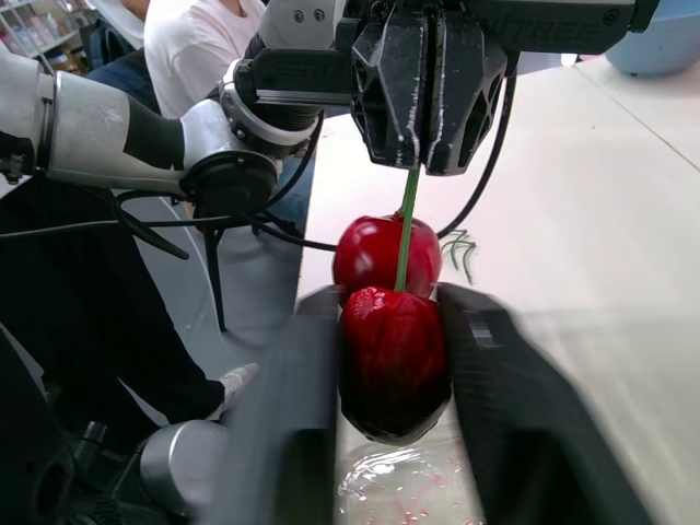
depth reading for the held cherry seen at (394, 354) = 8cm
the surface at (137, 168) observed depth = 28cm
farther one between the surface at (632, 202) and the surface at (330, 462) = the surface at (632, 202)
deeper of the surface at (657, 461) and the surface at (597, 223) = the surface at (597, 223)
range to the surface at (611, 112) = 51cm
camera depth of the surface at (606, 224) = 37cm
